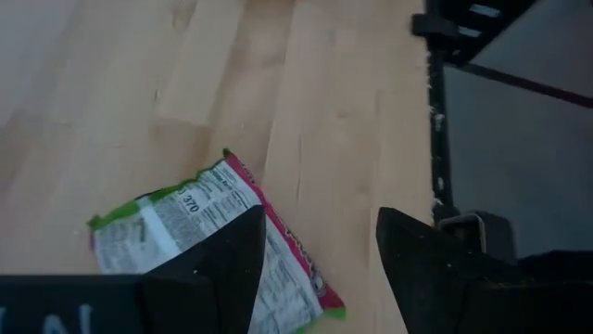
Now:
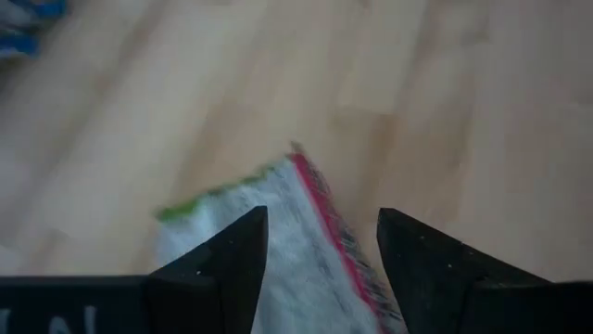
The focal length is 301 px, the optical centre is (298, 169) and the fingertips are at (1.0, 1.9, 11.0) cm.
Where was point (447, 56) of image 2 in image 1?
[255, 79]
